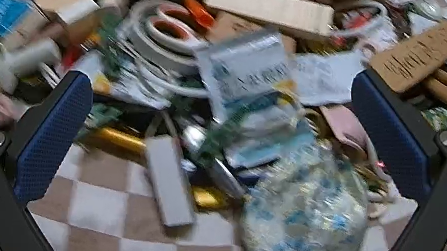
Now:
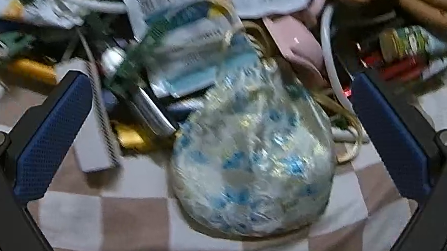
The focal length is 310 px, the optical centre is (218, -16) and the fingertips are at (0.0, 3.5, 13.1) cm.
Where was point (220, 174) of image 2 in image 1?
[282, 227]
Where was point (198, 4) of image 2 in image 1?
[270, 94]
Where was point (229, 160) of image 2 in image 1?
[290, 217]
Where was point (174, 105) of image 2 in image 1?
[243, 173]
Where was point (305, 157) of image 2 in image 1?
[347, 214]
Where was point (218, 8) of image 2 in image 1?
[286, 98]
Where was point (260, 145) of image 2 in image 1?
[314, 205]
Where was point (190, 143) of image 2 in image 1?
[260, 204]
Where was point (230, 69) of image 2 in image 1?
[293, 146]
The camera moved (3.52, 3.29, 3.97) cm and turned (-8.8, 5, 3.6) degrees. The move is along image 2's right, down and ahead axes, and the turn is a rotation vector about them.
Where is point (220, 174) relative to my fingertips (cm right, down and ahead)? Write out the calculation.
In image 1: (282, 227)
Lens distortion: too large to triangulate
Depth ≈ 13.7 cm
Right of the camera ≈ 0.1 cm
Down from the camera ≈ 9.7 cm
From the fingertips = (right, down, depth) - fingertips = (0.1, 9.7, 13.7) - (0.0, 3.5, 13.1) = (0.1, 6.2, 0.6) cm
Between the fingers? no
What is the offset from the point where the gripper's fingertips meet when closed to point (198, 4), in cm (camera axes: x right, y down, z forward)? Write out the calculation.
In image 1: (270, 94)
Lens distortion: too large to triangulate
Depth ≈ 18.8 cm
Right of the camera = (x - centre x) * depth / focal length = (198 - 218) * 18.8 / 310 = -1.2 cm
Down from the camera = (y - centre y) * depth / focal length = (4 - (-16)) * 18.8 / 310 = 1.2 cm
From the fingertips = (right, down, depth) - fingertips = (-1.2, 1.2, 18.8) - (0.0, 3.5, 13.1) = (-1.2, -2.3, 5.7) cm
Between the fingers? no
